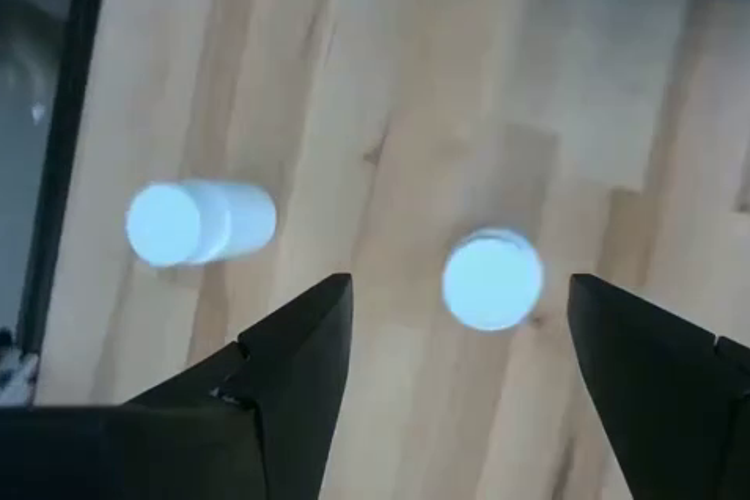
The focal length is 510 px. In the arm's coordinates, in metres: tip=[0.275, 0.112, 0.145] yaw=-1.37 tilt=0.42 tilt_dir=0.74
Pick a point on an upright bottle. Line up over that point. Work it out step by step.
Upright bottle: pixel (491, 280)
Where the gripper would land: (503, 262)
Error right in the picture ≈ -0.005 m
Error up in the picture ≈ -0.007 m
Picture right, in the arm's axes = (cos(yaw), sin(yaw)) = (cos(-1.37), sin(-1.37)) = (0.199, -0.980)
Picture up, in the arm's axes = (-sin(yaw), cos(yaw)) = (0.980, 0.199)
Move = error right × picture right + error up × picture up = -0.005 × (0.199, -0.980) + (-0.007) × (0.980, 0.199) = (-0.008, 0.004) m
Target = tip + move = (0.275, 0.112) + (-0.008, 0.004) = (0.267, 0.116) m
Length of the move = √((-0.008)² + 0.004²) = 0.009 m
Lined up to begin with (within 0.02 m)? 0.009 < 0.02, so yes
